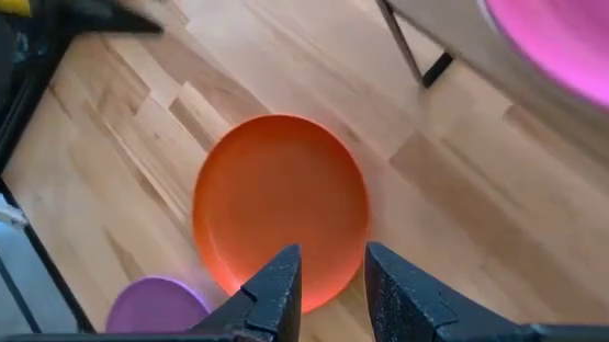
Distance from the fingertips to the orange plate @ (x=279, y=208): 27.0 cm.
